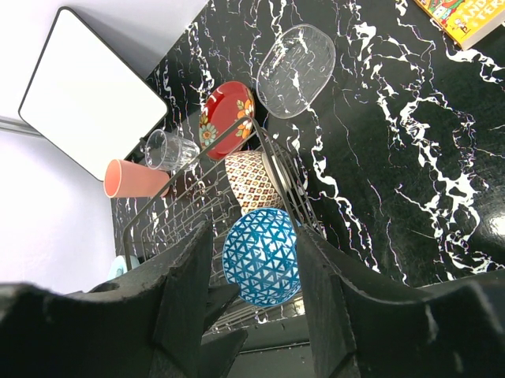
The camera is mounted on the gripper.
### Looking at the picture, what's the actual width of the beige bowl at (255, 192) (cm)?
5.0 centimetres

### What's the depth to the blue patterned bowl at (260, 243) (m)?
0.400 metres

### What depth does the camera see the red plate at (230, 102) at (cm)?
60.9 centimetres

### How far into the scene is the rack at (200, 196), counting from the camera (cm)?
64.6 centimetres

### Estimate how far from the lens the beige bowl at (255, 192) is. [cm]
40.3 centimetres

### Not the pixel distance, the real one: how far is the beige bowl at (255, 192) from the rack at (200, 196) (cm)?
26.9 centimetres

